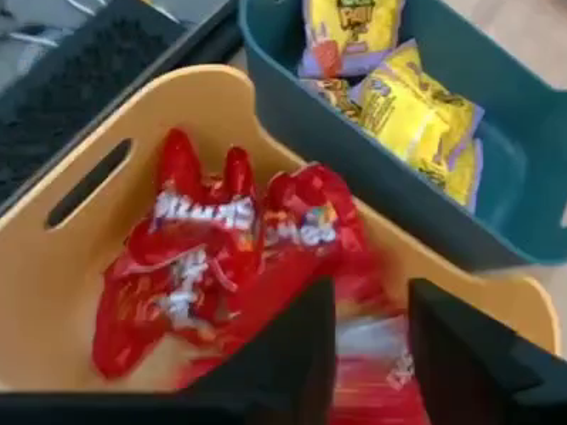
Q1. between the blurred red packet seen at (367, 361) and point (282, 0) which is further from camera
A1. Point (282, 0)

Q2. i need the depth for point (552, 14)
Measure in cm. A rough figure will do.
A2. About 38 centimeters

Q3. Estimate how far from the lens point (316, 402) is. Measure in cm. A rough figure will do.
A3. About 7 centimeters

